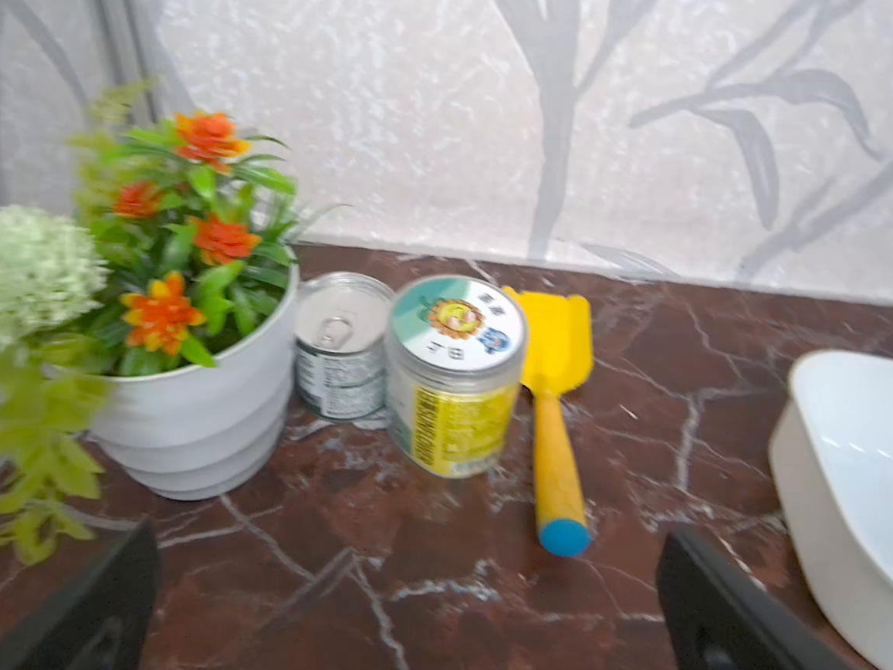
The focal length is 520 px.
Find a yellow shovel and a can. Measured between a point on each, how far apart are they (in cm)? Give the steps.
Yellow shovel: pixel (561, 357), depth ≈ 38.4 cm
Can: pixel (458, 329), depth ≈ 29.6 cm
Difference in the image plane ≈ 9.0 cm
Depth difference = 38.4 − 29.6 = 8.8 cm
Straight-line distance = √(difference in the image plane² + depth difference²) = √(9.0² + 8.8²) = 12.6 cm
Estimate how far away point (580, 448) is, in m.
0.340
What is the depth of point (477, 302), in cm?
31.4
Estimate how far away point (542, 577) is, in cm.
27.6
